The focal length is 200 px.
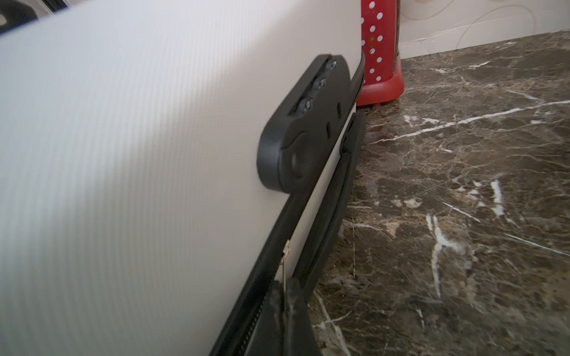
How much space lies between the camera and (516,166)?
20.2cm

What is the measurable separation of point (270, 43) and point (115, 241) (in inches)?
2.81

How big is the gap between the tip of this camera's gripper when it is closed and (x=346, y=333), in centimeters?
11.0

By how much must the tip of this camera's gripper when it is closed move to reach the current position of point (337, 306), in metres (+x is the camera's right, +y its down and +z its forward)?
(0.047, 0.057, 0.081)

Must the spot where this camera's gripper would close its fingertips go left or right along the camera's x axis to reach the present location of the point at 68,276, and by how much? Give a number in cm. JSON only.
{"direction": "left", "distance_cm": 4.1}

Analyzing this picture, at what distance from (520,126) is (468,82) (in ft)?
0.330

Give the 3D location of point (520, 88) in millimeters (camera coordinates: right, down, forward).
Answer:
(308, -106, 259)

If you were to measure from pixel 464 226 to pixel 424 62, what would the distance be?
30.4 centimetres

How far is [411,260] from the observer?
18.1cm

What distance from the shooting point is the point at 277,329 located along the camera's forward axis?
62 millimetres

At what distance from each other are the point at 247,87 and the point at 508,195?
26.0 cm

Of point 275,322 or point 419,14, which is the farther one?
point 419,14

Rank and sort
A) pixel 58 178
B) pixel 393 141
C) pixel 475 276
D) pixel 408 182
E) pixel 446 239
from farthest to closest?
1. pixel 393 141
2. pixel 408 182
3. pixel 446 239
4. pixel 475 276
5. pixel 58 178

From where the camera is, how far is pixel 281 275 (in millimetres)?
92

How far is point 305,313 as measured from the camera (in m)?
0.067

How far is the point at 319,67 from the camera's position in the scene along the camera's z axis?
0.090 m

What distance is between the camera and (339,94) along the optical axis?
101 millimetres

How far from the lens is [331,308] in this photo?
17.7 centimetres

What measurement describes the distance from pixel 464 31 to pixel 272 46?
1.609 ft

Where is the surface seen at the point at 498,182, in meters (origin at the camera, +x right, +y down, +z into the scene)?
(0.214, 0.005, 0.199)

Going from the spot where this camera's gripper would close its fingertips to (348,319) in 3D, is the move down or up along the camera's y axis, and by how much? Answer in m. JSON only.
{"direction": "down", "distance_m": 0.062}

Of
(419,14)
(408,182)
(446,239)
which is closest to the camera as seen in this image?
(446,239)

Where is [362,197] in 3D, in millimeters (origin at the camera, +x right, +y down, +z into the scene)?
(92, 23, 234)

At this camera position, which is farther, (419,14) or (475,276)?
(419,14)

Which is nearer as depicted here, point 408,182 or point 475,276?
point 475,276

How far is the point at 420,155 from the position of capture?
0.244 meters

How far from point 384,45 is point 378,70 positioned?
0.096ft
